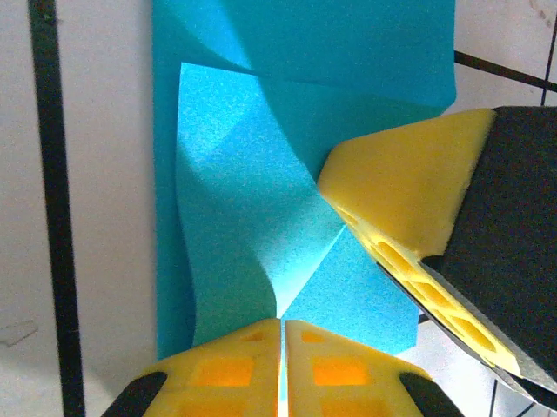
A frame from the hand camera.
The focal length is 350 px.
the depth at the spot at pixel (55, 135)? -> about 6.2 cm
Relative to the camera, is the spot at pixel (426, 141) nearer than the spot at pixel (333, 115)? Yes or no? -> yes
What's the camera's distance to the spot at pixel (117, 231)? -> about 7.1 cm
